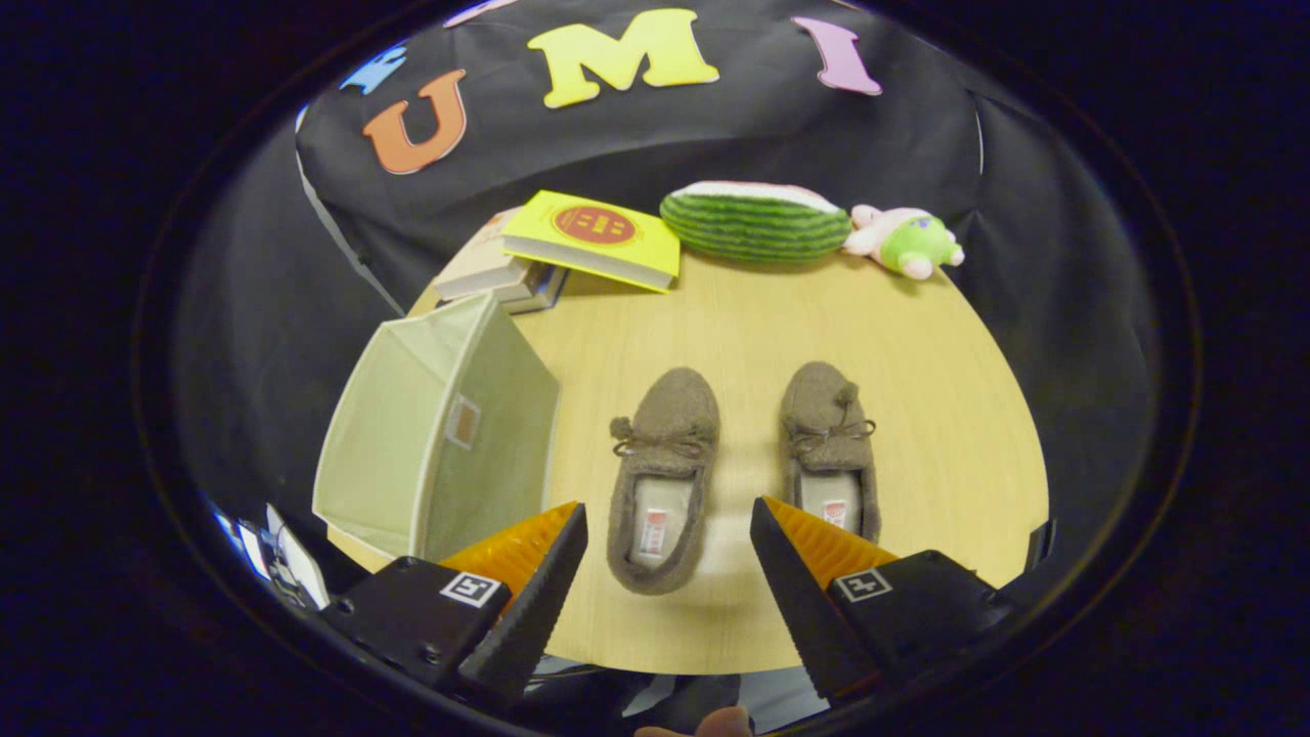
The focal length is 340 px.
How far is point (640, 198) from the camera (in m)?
0.638
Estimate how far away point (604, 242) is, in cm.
44.4
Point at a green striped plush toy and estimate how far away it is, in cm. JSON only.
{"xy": [748, 221], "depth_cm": 40.3}
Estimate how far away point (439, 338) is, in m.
0.307
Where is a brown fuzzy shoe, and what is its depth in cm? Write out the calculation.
Pixel: (666, 438)
Edge pixels: (617, 479), (708, 482)
Apparent span = √((708 - 617)² + (482 - 479)²) = 91 px
Actual span ≈ 6.8 cm
Depth = focal length · actual span / apparent span = 340 · 6.8 / 91 = 25.4 cm
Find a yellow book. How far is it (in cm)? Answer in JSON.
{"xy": [570, 231], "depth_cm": 43.3}
